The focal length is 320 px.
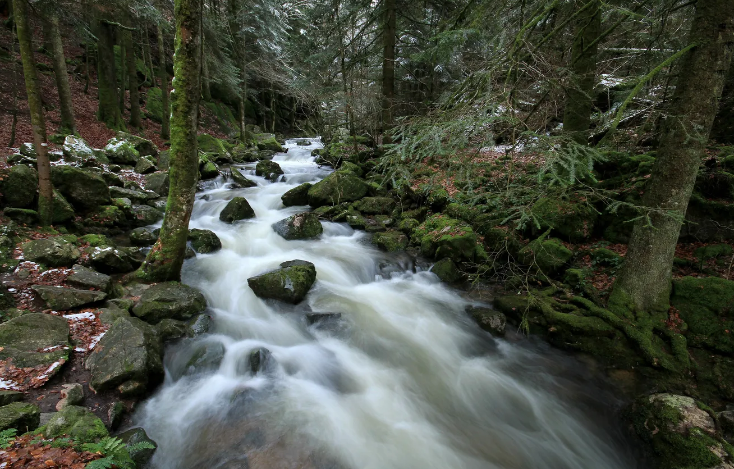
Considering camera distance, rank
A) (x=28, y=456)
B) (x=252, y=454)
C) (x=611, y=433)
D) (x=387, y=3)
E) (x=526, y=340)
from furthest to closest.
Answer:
(x=387, y=3)
(x=526, y=340)
(x=611, y=433)
(x=252, y=454)
(x=28, y=456)

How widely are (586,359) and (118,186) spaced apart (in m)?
12.2

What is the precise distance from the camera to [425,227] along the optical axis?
908 centimetres

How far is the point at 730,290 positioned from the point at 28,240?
11.5m

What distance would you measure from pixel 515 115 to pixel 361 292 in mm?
5031

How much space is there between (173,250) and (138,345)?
80.9 inches

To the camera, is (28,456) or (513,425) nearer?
(28,456)

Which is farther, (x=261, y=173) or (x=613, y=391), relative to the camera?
(x=261, y=173)

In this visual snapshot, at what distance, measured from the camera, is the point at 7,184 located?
6146mm

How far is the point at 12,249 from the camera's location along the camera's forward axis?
5.28 metres

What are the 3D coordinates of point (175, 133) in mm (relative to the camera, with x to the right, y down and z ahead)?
(-3045, -1614, 5089)

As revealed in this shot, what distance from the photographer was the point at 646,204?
15.1ft

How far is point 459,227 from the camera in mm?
8287

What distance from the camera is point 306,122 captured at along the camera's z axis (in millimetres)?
19151

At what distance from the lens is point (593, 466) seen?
4.20m

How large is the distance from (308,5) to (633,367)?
23.1m

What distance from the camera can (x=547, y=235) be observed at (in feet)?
23.4

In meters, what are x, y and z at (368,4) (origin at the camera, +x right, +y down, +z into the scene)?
(0.05, -8.59, 11.89)

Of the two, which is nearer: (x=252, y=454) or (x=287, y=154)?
(x=252, y=454)

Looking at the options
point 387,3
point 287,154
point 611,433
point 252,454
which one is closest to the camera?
point 252,454

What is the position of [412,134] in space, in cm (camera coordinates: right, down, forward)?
(63, -140, 445)

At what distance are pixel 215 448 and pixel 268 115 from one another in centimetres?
3079

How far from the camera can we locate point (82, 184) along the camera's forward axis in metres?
7.42
